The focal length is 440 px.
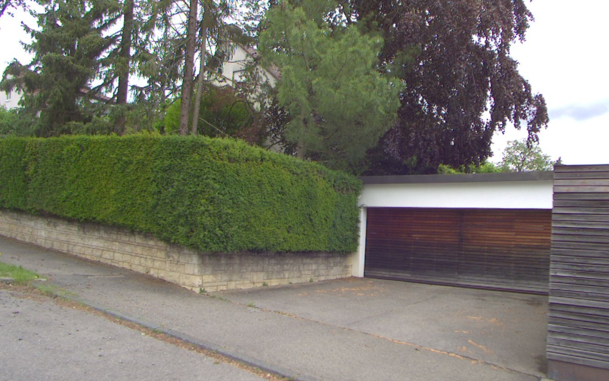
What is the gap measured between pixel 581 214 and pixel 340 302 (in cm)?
454

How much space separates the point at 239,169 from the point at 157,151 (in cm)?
146

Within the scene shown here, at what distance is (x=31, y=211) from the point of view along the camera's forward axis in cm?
1080

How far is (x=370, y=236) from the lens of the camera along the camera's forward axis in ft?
40.3

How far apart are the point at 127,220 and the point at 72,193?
1712 millimetres

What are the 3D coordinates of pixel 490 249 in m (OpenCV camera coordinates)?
(4.54, 1.39, 10.30)

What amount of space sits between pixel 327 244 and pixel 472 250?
3625 millimetres

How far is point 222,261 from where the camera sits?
819cm

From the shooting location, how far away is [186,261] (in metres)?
7.93

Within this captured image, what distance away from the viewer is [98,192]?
8954mm

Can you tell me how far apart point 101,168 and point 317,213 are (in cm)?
437

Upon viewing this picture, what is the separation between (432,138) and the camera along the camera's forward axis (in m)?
13.1

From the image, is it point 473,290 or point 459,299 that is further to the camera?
point 473,290

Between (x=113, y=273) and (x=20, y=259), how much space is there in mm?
2173

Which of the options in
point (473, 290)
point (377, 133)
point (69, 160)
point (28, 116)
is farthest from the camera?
point (28, 116)

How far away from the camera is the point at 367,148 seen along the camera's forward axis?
11879mm

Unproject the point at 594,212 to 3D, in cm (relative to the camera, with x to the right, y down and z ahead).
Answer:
(309, 22, 438)

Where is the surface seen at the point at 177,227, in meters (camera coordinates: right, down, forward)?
(-2.14, 0.62, 7.78)

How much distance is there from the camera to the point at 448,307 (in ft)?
26.1

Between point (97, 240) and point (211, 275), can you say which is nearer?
point (211, 275)

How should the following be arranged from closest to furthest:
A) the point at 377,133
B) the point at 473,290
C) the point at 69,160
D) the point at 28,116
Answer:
the point at 69,160 < the point at 473,290 < the point at 377,133 < the point at 28,116

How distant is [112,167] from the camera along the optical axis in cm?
883

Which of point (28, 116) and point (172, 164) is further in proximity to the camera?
point (28, 116)
